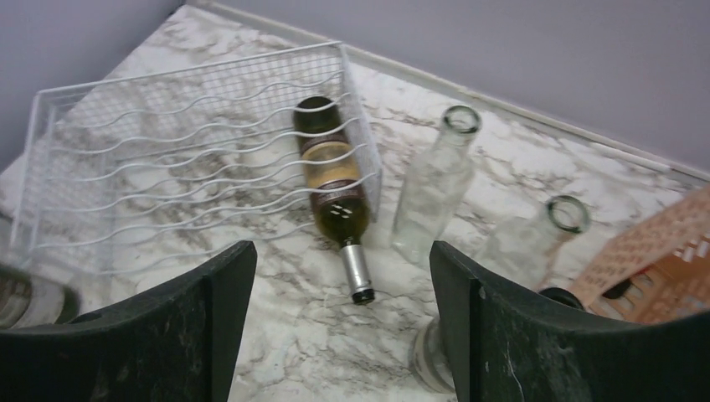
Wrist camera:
Prompt: Suppose a check flags an error unless the wine bottle at 38,301 sits right of the gripper from the camera's view. Would the check pass?
Response: no

Prompt: Scanning the photo from the right edge inward, does the label at 329,176 show up earlier than the wine bottle at 38,301?
Response: yes

Prompt: If the photo were read like a map with north at the top, which of the wine bottle at 38,301 or the label at 329,176 would be further north?
Response: the label

